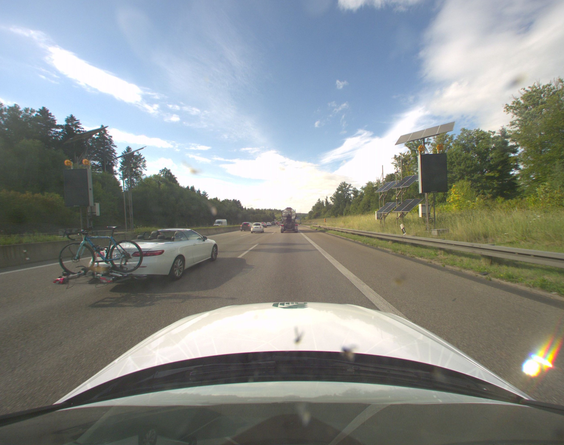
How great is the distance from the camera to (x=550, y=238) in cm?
758

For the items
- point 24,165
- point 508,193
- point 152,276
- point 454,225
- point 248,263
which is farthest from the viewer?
point 24,165

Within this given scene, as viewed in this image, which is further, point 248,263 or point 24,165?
point 24,165

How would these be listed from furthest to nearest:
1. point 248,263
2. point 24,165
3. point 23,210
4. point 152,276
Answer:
point 24,165
point 23,210
point 248,263
point 152,276

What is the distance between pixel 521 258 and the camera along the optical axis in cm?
498

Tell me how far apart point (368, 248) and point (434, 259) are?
13.1 feet

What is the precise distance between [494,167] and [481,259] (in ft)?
165

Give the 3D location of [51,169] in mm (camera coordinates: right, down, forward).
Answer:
(-49500, -11297, 47032)

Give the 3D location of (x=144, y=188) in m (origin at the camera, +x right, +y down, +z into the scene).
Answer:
(-32.29, -7.84, 51.00)

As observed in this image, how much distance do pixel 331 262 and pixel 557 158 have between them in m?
49.4

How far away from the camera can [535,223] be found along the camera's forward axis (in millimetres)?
8533

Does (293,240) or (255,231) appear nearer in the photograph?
(293,240)

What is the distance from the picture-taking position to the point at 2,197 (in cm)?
2810

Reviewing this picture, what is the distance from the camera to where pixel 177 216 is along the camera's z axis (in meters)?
66.4

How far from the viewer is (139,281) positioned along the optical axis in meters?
4.54

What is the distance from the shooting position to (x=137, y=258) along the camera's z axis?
180 inches

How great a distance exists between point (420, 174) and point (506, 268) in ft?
23.7

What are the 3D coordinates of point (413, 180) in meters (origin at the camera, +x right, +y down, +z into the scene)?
(8.52, -2.69, 13.58)

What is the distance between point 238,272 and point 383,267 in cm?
457

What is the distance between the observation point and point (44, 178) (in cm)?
4605

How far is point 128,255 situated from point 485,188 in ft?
177

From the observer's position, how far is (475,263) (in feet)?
20.7

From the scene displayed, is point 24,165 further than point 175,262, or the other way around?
point 24,165
